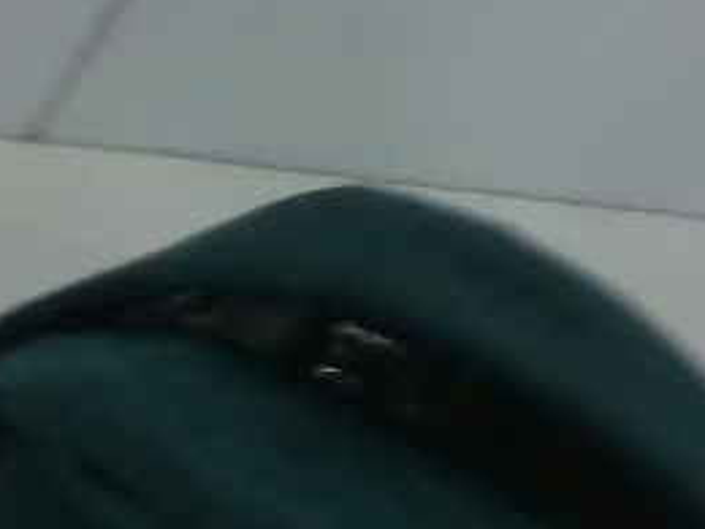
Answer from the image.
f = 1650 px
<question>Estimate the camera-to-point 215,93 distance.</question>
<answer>Approx. 50.6 cm.</answer>
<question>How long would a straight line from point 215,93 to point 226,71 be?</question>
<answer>Approx. 1.0 cm.</answer>
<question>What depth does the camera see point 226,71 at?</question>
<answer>Approx. 49.9 cm.</answer>
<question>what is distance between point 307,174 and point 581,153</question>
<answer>Approx. 12.3 cm.</answer>
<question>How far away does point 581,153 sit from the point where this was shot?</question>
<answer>Approx. 63.5 cm.</answer>
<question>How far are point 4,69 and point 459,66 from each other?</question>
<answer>Approx. 16.3 cm.</answer>
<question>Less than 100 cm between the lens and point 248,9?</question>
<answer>Yep.</answer>
